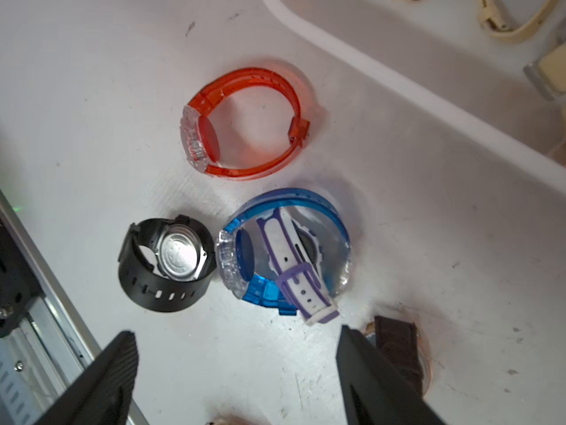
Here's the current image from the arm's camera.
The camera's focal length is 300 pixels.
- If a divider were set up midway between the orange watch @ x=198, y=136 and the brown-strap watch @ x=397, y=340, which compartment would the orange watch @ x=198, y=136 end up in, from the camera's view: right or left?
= left
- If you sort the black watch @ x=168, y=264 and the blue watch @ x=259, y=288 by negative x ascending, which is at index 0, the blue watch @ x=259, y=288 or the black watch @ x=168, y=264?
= the blue watch
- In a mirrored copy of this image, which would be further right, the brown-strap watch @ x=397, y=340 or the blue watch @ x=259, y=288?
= the blue watch
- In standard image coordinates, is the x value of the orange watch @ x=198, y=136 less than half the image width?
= yes
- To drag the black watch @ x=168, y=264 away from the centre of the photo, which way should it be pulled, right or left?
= left
